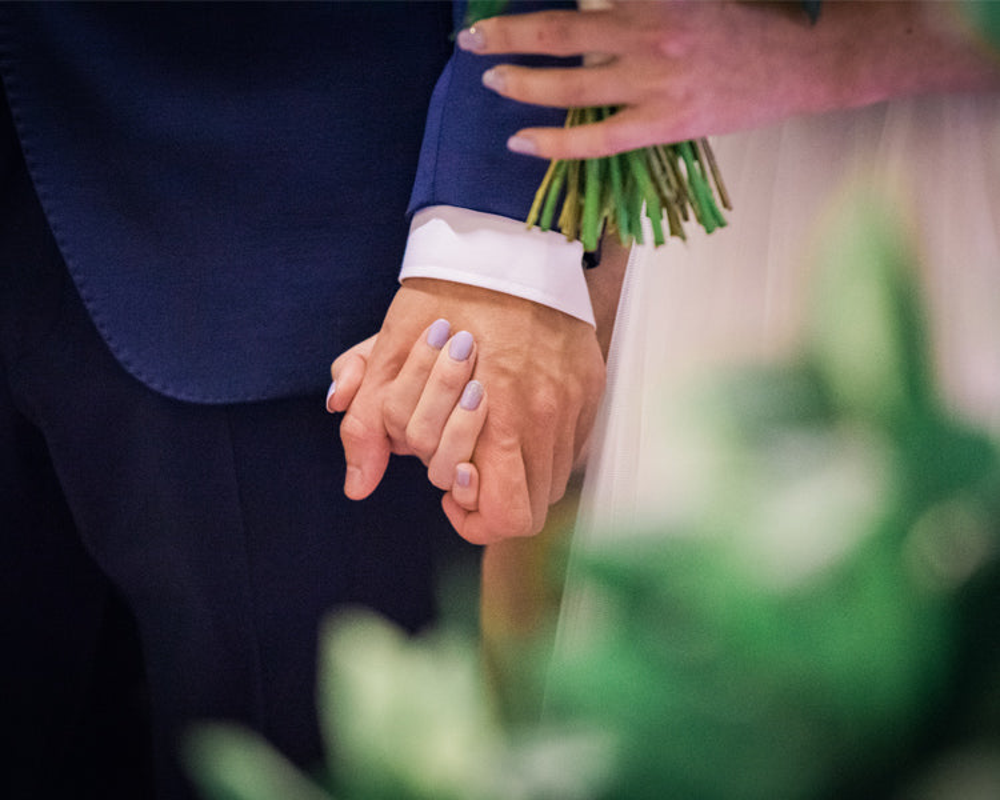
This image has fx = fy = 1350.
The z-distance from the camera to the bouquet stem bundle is 56.7 cm.
